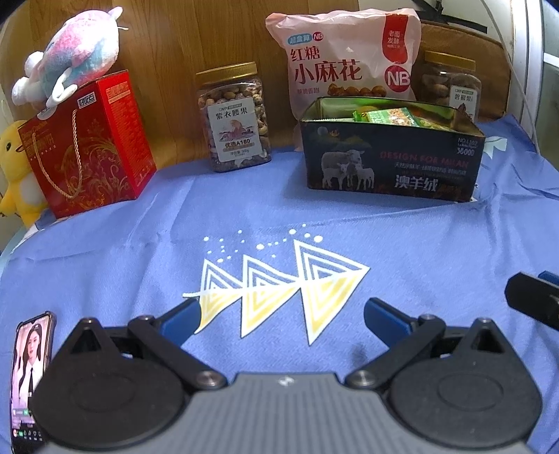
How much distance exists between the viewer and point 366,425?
1.59 inches

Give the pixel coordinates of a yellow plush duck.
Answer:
(14, 174)

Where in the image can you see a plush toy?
(70,63)

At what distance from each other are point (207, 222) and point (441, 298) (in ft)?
0.772

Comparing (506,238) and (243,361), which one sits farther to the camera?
(506,238)

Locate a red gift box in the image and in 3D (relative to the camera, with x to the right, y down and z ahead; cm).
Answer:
[87, 146], at (-29.3, -13.8, 28.2)

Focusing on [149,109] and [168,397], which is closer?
[168,397]

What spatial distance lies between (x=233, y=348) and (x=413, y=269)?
5.96 inches

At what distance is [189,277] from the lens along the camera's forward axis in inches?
8.45

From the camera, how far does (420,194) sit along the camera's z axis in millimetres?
269

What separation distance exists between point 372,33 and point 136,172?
42.1cm

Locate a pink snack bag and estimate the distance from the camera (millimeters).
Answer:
(346,59), 298 millimeters

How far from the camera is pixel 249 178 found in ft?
1.135

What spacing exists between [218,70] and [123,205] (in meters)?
0.235

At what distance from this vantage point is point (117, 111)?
11.28 inches

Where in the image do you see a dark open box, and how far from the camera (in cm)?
[391, 163], 25.5 cm

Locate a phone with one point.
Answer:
(29, 376)

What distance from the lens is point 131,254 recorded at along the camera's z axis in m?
0.242

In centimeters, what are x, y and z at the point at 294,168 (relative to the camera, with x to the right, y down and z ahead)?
(1.2, -10.1, 35.8)

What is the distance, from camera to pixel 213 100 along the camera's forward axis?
1.023 ft

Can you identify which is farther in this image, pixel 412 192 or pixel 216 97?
pixel 216 97

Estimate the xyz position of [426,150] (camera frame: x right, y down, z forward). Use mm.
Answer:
(146, -93, 231)

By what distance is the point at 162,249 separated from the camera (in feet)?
0.792
